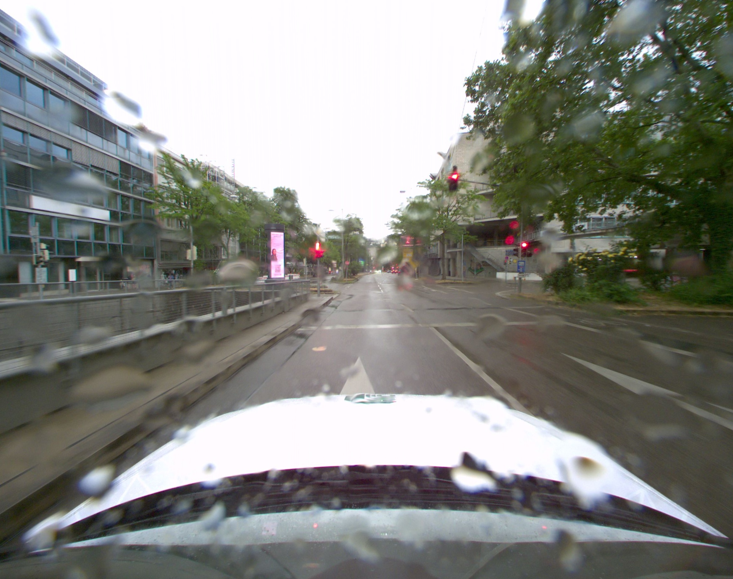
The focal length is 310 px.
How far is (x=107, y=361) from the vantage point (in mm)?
3869

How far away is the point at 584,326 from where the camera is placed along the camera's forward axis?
822 centimetres

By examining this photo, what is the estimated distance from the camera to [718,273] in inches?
469

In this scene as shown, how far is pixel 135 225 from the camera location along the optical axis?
102 ft

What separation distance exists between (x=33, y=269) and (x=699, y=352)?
112 ft

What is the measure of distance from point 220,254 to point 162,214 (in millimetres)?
14554

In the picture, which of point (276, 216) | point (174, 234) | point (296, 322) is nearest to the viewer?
point (296, 322)

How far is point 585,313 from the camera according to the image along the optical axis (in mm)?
10720

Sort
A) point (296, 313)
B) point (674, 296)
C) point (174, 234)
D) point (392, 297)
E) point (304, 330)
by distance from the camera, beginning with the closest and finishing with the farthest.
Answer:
point (304, 330), point (296, 313), point (674, 296), point (392, 297), point (174, 234)

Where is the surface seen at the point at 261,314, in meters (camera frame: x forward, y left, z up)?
(9.37, 3.15, -0.74)

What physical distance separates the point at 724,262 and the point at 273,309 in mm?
17780

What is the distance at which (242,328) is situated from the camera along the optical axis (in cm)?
795

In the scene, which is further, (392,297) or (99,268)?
(99,268)

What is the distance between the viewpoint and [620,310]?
404 inches

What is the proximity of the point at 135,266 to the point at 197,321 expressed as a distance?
33.3m

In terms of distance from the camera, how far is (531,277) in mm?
40655

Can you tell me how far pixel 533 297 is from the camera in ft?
50.9

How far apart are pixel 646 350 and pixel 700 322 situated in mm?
4502

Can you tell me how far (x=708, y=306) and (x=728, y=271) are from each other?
8.71 ft

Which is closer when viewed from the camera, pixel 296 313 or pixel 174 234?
pixel 296 313

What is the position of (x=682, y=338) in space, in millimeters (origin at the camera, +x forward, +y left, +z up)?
(6664, -6718, -1020)

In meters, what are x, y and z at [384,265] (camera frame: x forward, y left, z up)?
(47.84, -2.78, 3.69)

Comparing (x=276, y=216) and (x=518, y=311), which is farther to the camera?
(x=276, y=216)
